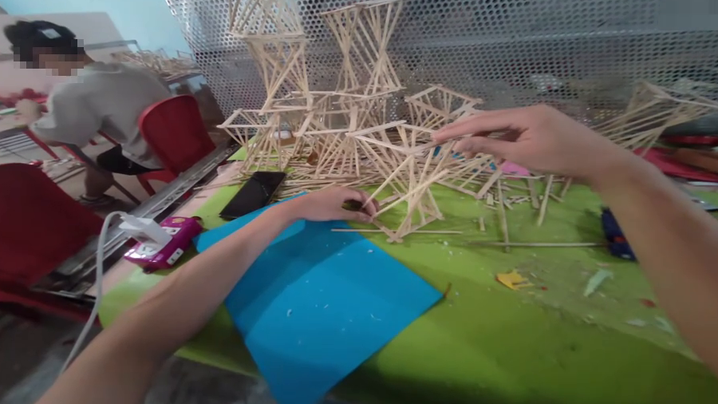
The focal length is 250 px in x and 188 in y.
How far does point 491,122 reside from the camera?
24.8 centimetres

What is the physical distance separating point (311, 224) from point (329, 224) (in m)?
0.030

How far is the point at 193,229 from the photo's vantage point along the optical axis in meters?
0.375

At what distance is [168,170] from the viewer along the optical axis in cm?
120.3

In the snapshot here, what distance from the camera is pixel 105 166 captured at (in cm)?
126.1

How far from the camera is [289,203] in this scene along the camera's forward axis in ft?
1.153

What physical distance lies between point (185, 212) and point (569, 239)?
24.21 inches

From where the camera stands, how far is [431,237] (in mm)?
394

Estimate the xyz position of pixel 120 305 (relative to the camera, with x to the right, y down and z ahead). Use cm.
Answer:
(-30.2, 17.4, 29.7)

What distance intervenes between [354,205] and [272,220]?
0.495ft

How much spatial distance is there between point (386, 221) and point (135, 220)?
35.5 cm

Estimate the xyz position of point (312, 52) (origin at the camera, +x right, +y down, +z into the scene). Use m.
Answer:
(-0.099, -0.421, 0.495)

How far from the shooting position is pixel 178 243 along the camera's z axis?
1.146ft

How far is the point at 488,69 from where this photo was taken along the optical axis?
2.039 feet

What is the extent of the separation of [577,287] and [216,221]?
512 millimetres

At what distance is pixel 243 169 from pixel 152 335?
39.6 centimetres

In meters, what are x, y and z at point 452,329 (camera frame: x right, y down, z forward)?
(0.094, 0.174, 0.289)

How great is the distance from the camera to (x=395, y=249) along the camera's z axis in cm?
37.2
